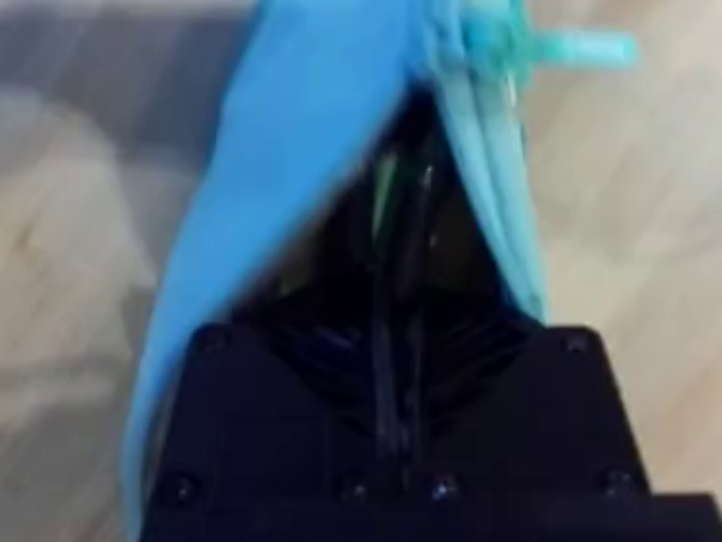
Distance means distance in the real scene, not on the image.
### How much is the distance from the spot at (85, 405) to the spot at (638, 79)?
24.2 cm.

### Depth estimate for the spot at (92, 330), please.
25.6 cm.

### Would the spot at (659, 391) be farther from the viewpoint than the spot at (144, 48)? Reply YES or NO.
YES.

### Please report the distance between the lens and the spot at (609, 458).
13.6 cm.

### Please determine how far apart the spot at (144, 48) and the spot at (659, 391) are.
25.8 cm.

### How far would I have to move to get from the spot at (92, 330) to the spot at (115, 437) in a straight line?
4.5 cm.

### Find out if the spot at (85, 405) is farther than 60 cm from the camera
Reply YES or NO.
NO.

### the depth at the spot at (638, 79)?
26.4 cm.

